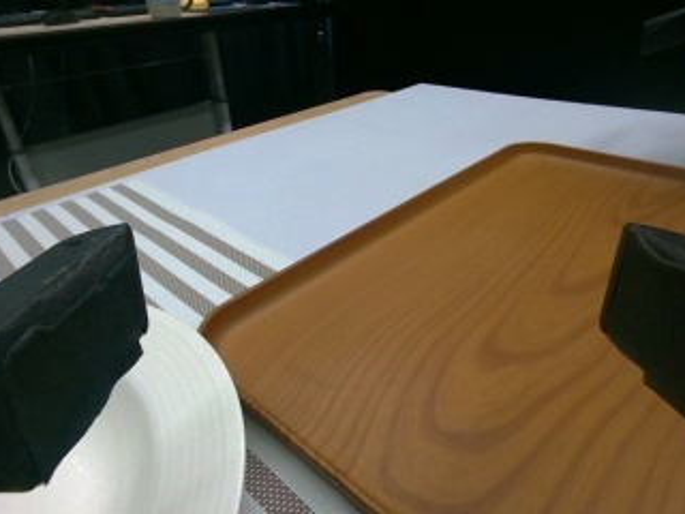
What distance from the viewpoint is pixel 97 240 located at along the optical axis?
3.00 inches

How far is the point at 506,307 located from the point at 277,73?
1.953m

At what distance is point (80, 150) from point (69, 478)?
1.688m

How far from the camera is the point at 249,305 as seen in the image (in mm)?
249

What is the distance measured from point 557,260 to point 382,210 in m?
0.134

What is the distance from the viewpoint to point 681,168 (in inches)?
14.93

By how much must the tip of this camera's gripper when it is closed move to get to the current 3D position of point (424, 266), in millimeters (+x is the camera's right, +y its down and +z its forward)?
(41, 4, 174)

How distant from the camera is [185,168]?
0.463 m

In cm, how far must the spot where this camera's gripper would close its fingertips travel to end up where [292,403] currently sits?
10.8

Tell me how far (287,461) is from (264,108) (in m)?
2.026

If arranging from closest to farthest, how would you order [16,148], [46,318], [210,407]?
[46,318] → [210,407] → [16,148]

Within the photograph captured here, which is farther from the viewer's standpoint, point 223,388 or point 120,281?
point 223,388

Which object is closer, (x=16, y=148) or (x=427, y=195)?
(x=427, y=195)

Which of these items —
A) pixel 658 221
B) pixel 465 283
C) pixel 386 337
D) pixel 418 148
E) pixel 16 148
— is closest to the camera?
pixel 386 337

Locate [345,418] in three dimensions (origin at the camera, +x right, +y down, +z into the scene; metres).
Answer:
(0.001, 0.066, 0.188)

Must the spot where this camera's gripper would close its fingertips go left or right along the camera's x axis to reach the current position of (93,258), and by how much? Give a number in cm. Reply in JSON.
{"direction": "left", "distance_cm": 4.8}

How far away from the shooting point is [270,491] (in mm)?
166

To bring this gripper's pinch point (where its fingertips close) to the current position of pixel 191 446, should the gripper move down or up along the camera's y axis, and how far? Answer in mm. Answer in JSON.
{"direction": "down", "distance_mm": 59}

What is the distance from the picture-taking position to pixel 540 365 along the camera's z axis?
0.211 metres

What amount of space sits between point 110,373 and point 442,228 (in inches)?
10.87

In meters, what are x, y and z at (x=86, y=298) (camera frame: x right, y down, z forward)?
(-0.038, 0.006, 0.068)

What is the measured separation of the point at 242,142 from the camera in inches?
20.85

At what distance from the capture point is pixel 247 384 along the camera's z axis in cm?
20.6

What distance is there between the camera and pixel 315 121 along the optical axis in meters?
0.597

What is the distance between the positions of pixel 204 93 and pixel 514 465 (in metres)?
1.928

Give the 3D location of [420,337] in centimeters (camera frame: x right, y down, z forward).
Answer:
(3.8, 4.0, 22.9)
